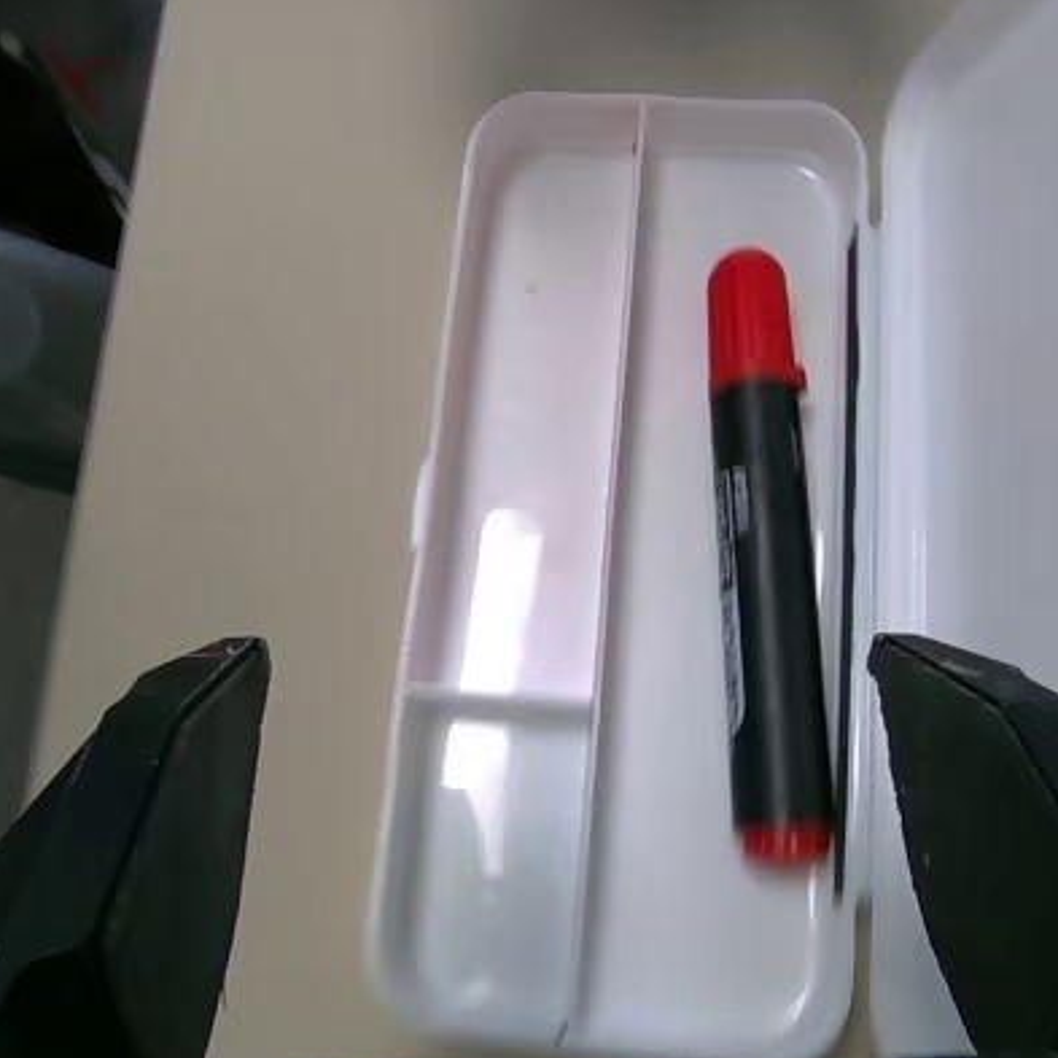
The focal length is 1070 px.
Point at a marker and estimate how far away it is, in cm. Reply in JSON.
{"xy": [782, 763], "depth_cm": 19.3}
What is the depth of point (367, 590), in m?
0.223
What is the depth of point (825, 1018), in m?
0.186
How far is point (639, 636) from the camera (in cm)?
21.2
